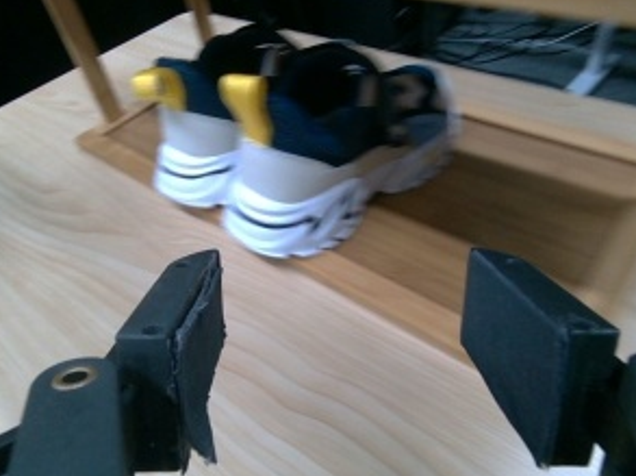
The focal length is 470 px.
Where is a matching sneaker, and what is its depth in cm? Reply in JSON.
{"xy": [335, 129], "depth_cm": 28.0}
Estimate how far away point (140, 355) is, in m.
0.07
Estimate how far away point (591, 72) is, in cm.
151.7
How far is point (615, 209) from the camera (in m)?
0.31
